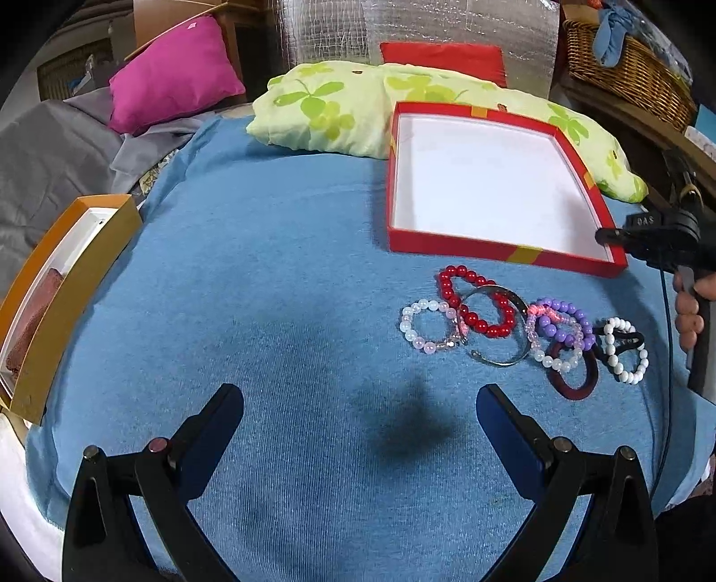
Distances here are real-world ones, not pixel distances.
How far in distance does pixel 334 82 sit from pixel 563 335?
46.1 centimetres

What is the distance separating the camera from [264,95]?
1.137 ft

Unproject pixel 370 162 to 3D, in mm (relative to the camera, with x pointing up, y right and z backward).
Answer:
(209, 19, -360)

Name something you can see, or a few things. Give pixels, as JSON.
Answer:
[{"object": "orange box", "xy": [67, 286]}]

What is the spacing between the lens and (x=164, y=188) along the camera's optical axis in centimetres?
36.9

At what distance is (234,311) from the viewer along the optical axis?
20.6 cm

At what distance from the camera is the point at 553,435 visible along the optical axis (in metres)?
0.13

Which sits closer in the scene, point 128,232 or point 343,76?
point 128,232

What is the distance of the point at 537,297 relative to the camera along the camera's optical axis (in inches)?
7.76

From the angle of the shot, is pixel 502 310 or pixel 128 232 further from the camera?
pixel 128 232

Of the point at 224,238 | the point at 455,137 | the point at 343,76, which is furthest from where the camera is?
the point at 343,76

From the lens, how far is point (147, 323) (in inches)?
8.09

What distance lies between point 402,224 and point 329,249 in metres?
0.07

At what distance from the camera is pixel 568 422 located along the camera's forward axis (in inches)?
5.33

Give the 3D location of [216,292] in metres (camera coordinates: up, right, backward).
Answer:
(0.013, -0.126, -0.221)

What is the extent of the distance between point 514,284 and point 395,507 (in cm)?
19.1

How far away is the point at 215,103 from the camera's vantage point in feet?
1.62

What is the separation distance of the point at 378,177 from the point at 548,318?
26.5 cm
